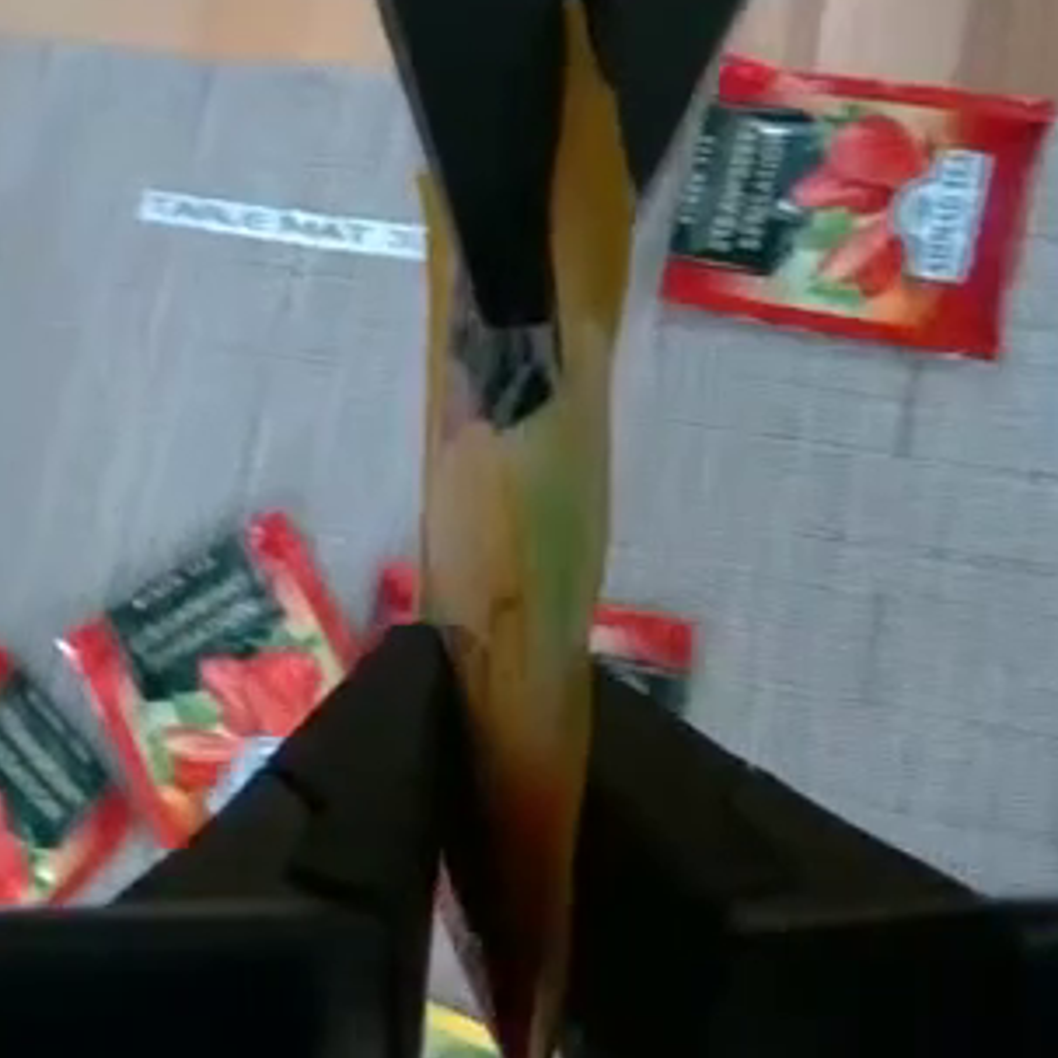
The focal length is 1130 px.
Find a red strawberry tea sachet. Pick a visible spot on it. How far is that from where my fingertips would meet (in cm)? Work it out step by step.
Where the fingertips would meet: pixel (479, 667), depth ≈ 10.9 cm
Red strawberry tea sachet: pixel (850, 214), depth ≈ 26.6 cm
Ahead = object depth − fingertip depth = 26.6 − 10.9 = 15.7 cm
Right of the fingertips ≈ 10.3 cm
Down from the fingertips ≈ -8.0 cm
Total distance = √(ahead² + right² + down²) = √(15.7² + 10.3² + (-8.0)²) = 20.4 cm
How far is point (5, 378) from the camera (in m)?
0.325
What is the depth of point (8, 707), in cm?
29.7
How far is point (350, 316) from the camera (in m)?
0.298
